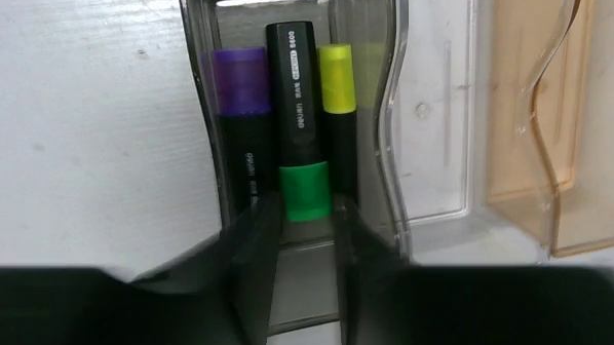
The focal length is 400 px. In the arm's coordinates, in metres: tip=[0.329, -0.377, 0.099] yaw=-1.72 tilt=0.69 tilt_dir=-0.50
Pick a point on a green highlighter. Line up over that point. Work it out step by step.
Green highlighter: at (291, 40)
Spot straight below the gripper: (277, 160)
Error right in the picture ≈ 0.009 m
Error up in the picture ≈ 0.060 m
Picture right, in the arm's axes = (cos(yaw), sin(yaw)) = (cos(-1.72), sin(-1.72)) = (-0.149, -0.989)
Picture up, in the arm's axes = (-sin(yaw), cos(yaw)) = (0.989, -0.149)
Move = error right × picture right + error up × picture up = 0.009 × (-0.149, -0.989) + 0.060 × (0.989, -0.149) = (0.058, -0.018) m
Target = tip + move = (0.329, -0.377) + (0.058, -0.018) = (0.387, -0.395) m
Distance to move = √(0.058² + (-0.018)²) = 0.061 m
Lined up before moving (within 0.02 m)? 0.061 ≥ 0.02, so no
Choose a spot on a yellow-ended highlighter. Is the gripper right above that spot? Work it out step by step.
Yellow-ended highlighter: at (336, 69)
Spot straight below the gripper: (277, 160)
Error right in the picture ≈ 0.028 m
Error up in the picture ≈ 0.047 m
Picture right, in the arm's axes = (cos(yaw), sin(yaw)) = (cos(-1.72), sin(-1.72)) = (-0.149, -0.989)
Picture up, in the arm's axes = (-sin(yaw), cos(yaw)) = (0.989, -0.149)
Move = error right × picture right + error up × picture up = 0.028 × (-0.149, -0.989) + 0.047 × (0.989, -0.149) = (0.042, -0.035) m
Target = tip + move = (0.329, -0.377) + (0.042, -0.035) = (0.371, -0.412) m
Distance to move = √(0.042² + (-0.035)²) = 0.055 m
Lined up (within 0.02 m)? 0.055 ≥ 0.02, so no
